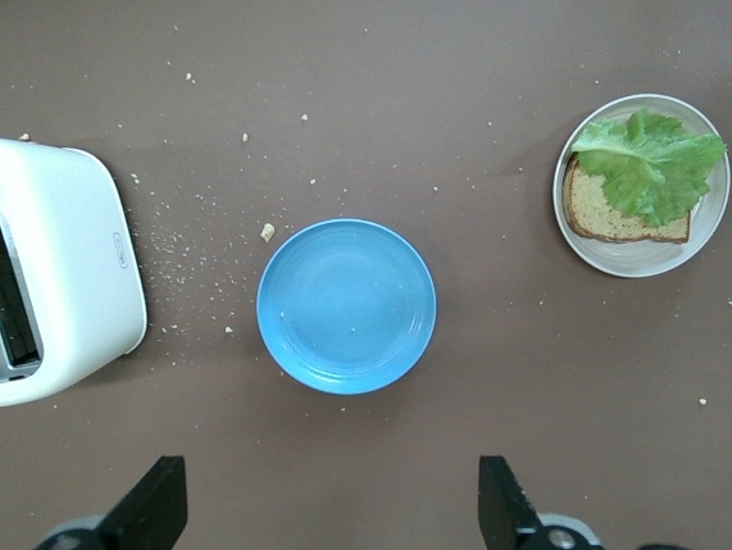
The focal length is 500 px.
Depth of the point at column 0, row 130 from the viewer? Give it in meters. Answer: 0.534 meters
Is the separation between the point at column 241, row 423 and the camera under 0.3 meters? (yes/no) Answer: No
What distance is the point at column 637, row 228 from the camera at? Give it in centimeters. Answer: 54.8 centimeters
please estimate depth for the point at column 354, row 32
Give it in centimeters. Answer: 53.2 centimeters
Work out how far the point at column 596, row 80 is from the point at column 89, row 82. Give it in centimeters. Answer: 55.3 centimeters
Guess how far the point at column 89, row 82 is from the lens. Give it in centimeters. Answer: 53.0 centimeters
